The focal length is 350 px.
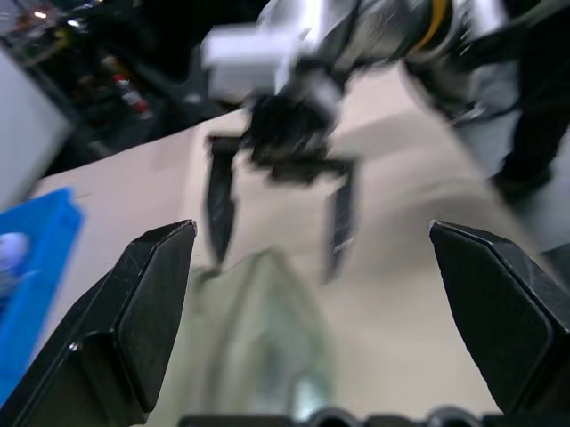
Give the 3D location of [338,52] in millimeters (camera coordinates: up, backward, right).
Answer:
(100, -215, 33)

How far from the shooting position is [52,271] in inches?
19.83

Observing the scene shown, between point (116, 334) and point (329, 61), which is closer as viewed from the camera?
point (116, 334)

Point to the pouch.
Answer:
(268,348)

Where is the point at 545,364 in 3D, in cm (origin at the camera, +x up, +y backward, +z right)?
(-2.7, -6.1, 4.6)

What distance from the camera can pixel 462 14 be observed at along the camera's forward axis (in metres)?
0.281

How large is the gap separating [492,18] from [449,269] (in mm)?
285

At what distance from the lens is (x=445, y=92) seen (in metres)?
0.364

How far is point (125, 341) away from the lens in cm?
6.1

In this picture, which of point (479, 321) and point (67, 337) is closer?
point (67, 337)

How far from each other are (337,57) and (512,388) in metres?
0.198

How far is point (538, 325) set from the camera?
2.43 inches

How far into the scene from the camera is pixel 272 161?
0.228m

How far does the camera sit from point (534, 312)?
62 millimetres

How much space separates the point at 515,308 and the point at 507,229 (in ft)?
1.030

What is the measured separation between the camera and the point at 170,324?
82 mm

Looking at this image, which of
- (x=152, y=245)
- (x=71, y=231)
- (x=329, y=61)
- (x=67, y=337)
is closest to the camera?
(x=67, y=337)

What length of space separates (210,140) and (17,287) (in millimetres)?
386
